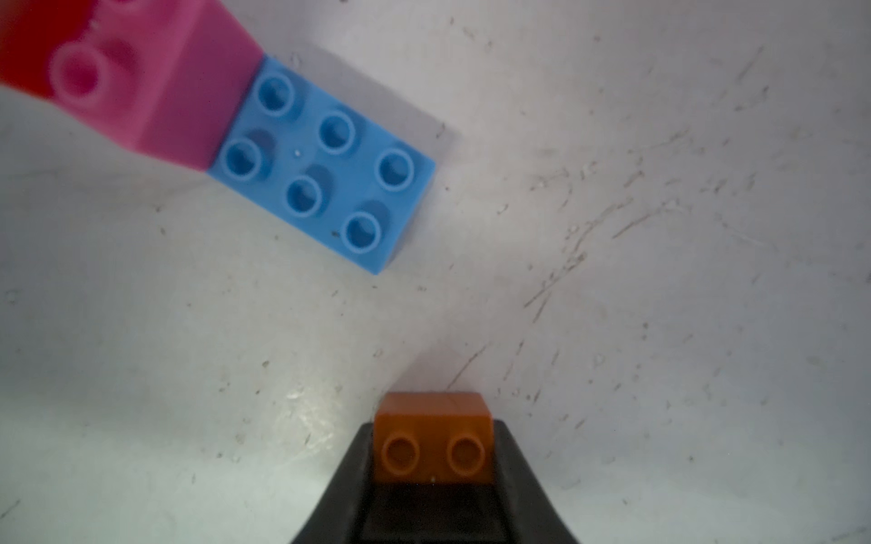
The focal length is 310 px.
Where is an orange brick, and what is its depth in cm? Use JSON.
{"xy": [433, 429], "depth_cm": 7.9}
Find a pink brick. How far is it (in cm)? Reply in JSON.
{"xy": [155, 74], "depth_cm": 5.4}
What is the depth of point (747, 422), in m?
0.105
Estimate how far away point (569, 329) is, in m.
0.101
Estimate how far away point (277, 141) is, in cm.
7.5
